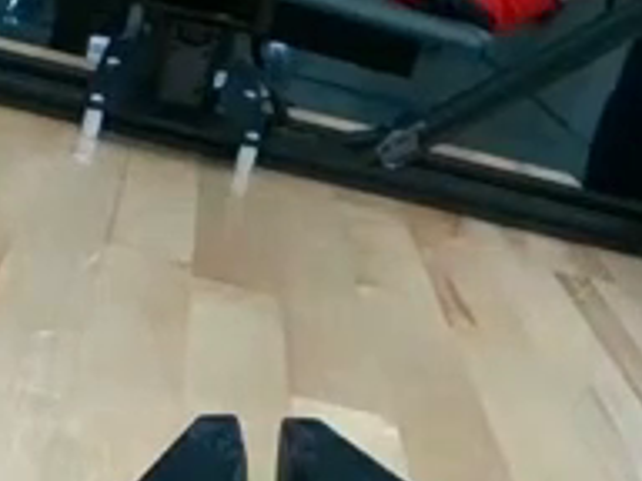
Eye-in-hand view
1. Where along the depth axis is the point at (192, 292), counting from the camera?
54.0 centimeters.
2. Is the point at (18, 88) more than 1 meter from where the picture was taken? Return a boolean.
False
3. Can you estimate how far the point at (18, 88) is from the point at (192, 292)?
27.5 centimeters.
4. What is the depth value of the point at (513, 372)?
56.9 centimeters.
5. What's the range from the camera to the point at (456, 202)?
78.8 centimeters.
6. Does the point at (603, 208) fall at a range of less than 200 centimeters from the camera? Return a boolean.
True
